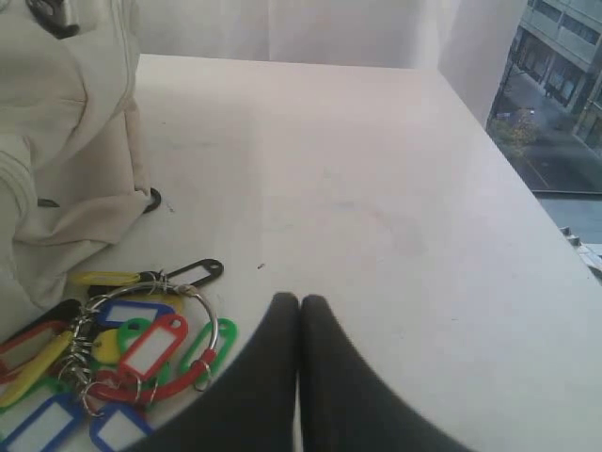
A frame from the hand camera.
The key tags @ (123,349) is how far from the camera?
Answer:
28.2 cm
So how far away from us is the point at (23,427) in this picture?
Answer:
24.7 cm
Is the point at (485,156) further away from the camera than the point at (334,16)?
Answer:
No
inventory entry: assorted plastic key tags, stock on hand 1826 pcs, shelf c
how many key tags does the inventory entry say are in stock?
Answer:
1826 pcs
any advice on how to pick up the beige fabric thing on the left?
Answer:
pinch a fold of the fabric and lift it slowly, since it's soft and will flop about.
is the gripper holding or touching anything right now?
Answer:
no, it doesn't look like the gripper is holding anything.
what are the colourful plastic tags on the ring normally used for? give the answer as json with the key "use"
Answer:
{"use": "labelling keys so you can tell them apart"}
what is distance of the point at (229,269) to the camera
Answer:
35.4 cm
